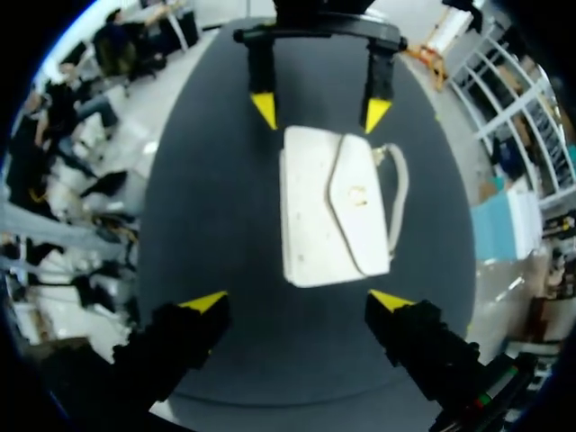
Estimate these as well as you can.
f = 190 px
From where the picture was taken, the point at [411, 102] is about 37.5 centimetres away.
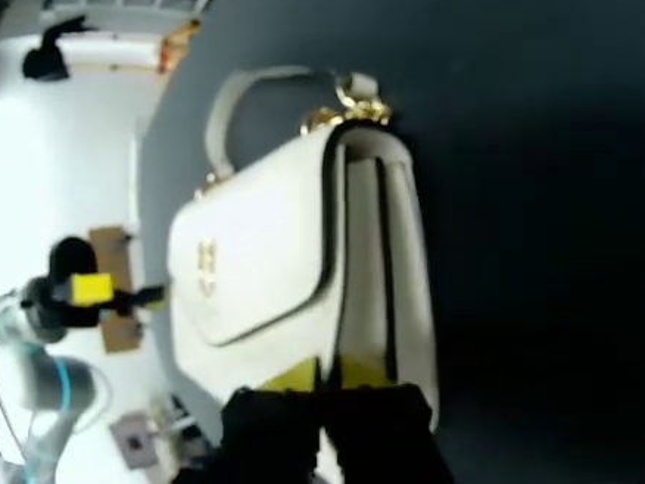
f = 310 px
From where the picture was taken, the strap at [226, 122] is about 26.3 centimetres away.
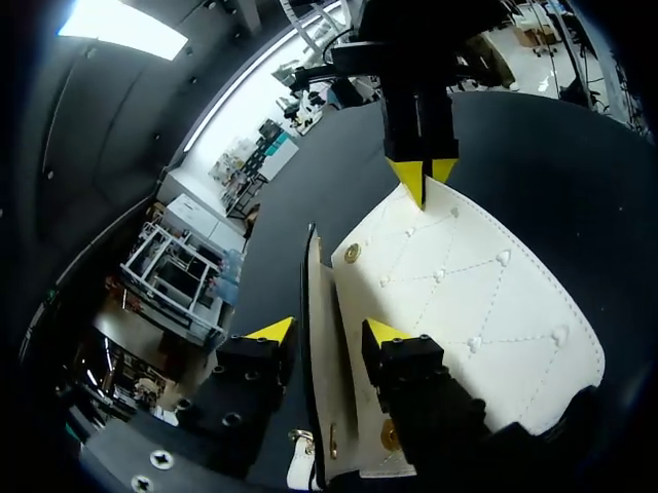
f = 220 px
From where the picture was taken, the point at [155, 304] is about 234.3 centimetres away.
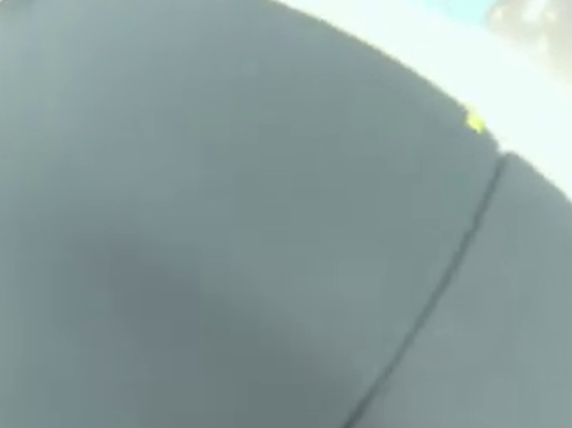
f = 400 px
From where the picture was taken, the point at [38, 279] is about 29.6 centimetres away.
